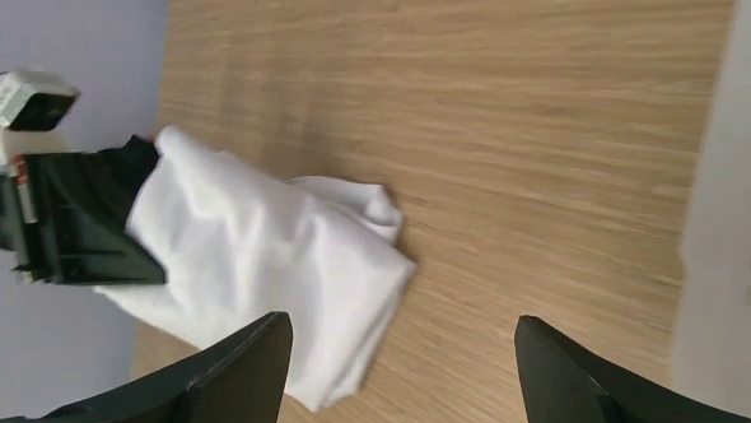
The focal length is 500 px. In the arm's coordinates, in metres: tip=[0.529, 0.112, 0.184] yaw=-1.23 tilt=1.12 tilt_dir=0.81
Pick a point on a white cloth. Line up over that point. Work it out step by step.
White cloth: at (250, 245)
Spot straight below the gripper: (613, 312)
Error right in the image ≈ -0.234 m
Error up in the image ≈ 0.045 m
Image right, in the arm's axes = (cos(yaw), sin(yaw)) = (cos(-1.23), sin(-1.23)) = (0.334, -0.942)
Image up, in the arm's axes = (-sin(yaw), cos(yaw)) = (0.942, 0.334)
Move = error right × image right + error up × image up = -0.234 × (0.334, -0.942) + 0.045 × (0.942, 0.334) = (-0.036, 0.235) m
Target = tip + move = (0.529, 0.112) + (-0.036, 0.235) = (0.493, 0.347) m
Length of the move = √((-0.036)² + 0.235²) = 0.238 m
Already lined up (within 0.02 m)? 0.238 ≥ 0.02, so no
